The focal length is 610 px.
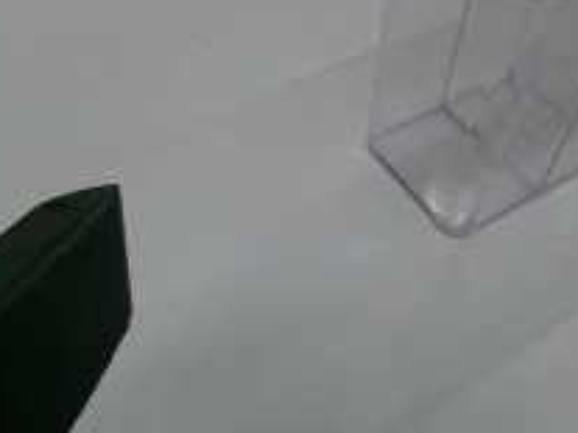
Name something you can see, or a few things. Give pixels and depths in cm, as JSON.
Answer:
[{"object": "organiser", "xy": [565, 46], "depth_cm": 15.7}]

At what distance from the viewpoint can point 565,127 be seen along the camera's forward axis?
195mm

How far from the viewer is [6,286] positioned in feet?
0.240

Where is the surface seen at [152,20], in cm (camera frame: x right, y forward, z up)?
(-6.6, 29.8, 9.5)

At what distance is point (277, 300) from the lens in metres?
0.204

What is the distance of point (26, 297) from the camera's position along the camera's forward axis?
0.074 m

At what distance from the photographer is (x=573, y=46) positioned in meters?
0.160

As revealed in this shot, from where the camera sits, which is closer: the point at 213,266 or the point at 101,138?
the point at 213,266

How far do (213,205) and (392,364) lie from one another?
0.089 metres

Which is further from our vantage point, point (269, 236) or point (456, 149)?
point (269, 236)

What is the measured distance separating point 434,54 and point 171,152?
0.372ft

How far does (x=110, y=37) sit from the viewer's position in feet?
0.952

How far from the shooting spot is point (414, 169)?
221mm

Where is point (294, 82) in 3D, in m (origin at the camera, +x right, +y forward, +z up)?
(0.003, 0.271, 0.060)

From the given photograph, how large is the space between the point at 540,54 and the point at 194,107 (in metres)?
0.151

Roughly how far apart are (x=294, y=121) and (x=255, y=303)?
0.287 feet

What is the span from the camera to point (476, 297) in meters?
0.204
